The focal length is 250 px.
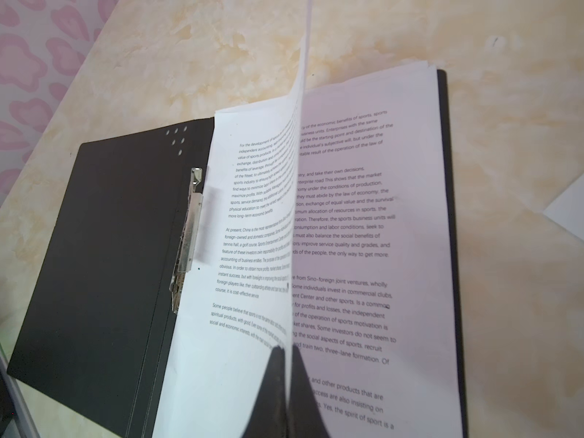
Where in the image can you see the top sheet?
[258,227]

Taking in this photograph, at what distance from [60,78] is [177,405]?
2.144ft

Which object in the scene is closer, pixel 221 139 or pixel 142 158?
pixel 221 139

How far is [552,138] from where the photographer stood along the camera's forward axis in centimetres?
16.0

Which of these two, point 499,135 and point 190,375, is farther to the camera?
point 190,375

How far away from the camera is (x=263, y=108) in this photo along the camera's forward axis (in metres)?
0.255

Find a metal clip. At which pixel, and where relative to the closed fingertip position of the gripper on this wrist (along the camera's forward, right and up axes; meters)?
[189,227], offset (0.146, -0.097, 0.043)

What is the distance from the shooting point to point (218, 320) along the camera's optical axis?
0.207 m

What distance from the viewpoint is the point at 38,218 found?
36.9 cm

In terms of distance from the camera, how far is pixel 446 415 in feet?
0.466

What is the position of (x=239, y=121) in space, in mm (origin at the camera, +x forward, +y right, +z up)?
(261, -57, 97)

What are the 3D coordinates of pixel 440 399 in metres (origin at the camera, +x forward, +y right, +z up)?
(0.145, 0.086, -0.098)

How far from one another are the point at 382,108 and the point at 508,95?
3.20 inches

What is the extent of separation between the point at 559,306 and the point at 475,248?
0.045m

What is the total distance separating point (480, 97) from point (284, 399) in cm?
22.1

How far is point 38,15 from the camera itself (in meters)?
0.452

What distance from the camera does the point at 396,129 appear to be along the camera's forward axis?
0.644ft

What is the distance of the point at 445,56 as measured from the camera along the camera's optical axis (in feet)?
0.656

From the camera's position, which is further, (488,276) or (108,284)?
(108,284)
